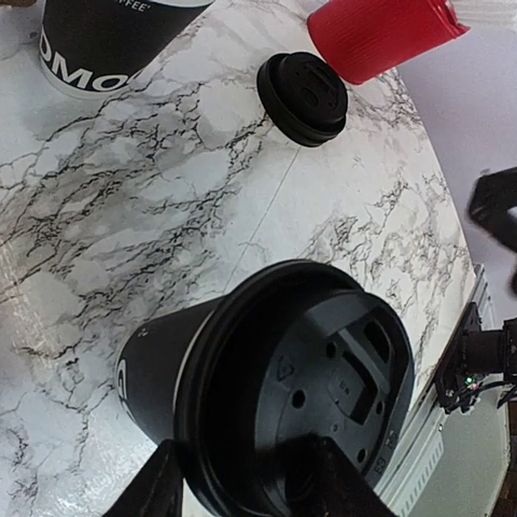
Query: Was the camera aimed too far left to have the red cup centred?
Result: yes
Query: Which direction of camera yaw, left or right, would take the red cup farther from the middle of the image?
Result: left
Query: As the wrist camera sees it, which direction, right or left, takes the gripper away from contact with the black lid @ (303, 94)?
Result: left
